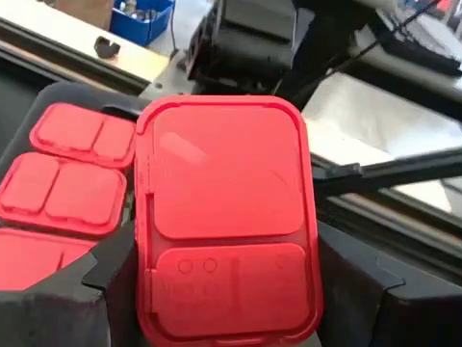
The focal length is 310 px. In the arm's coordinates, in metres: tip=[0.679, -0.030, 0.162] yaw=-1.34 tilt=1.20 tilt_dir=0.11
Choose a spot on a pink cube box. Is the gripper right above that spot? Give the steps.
Pink cube box: pixel (218, 217)
Spot straight below the gripper: (221, 231)
Offset right in the image ~ -0.011 m
Offset up in the image ~ -0.017 m (measured parallel to the ground, though from here the point appears above the landing spot)
Image right, in the arm's axes = (cos(yaw), sin(yaw)) = (cos(-1.34), sin(-1.34)) = (0.229, -0.973)
Image up, in the arm's axes = (-sin(yaw), cos(yaw)) = (0.973, 0.229)
Move = offset right * image right + offset up * image up = -0.011 * (0.229, -0.973) + (-0.017) * (0.973, 0.229) = (-0.019, 0.007) m
Target = tip + move = (0.679, -0.030) + (-0.019, 0.007) = (0.660, -0.023) m
Length of the move = sqrt((-0.019)**2 + 0.007**2) = 0.02025 m
Lined up (within 0.02 m)? 0.02025 >= 0.02, so no
